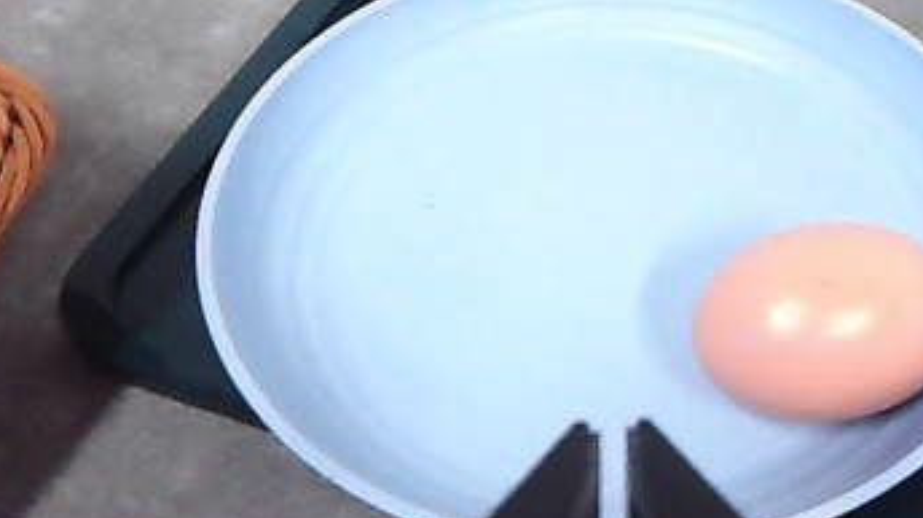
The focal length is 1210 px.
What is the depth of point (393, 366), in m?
0.286
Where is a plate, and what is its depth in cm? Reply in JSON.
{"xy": [468, 221], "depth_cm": 31.8}
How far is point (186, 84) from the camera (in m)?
0.368
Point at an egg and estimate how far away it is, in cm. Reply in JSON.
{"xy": [833, 318], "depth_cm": 25.5}
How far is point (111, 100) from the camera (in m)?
0.363
